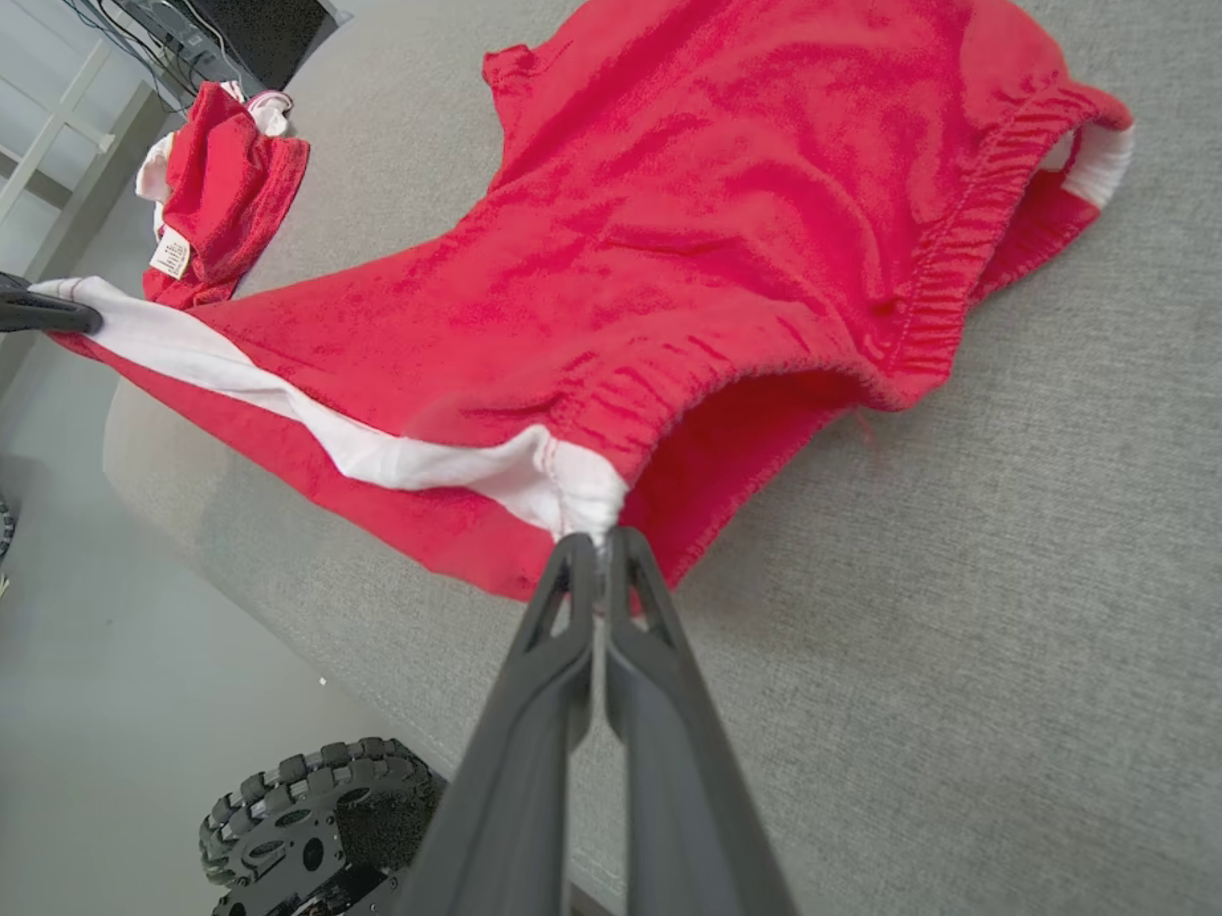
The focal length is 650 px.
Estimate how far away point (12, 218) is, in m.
1.799
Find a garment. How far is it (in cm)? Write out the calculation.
Position in the image: (753, 187)
Edges: (280, 478), (1052, 40)
Size in the image = sqrt((1052 - 280)^2 + (478 - 40)^2) = 888 px
Physical size: about 25.7 cm
Depth = focal length * physical size / size in the image = 650 * 25.7 / 888 = 18.8 cm
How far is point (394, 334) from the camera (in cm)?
24.7
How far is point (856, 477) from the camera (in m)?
0.178
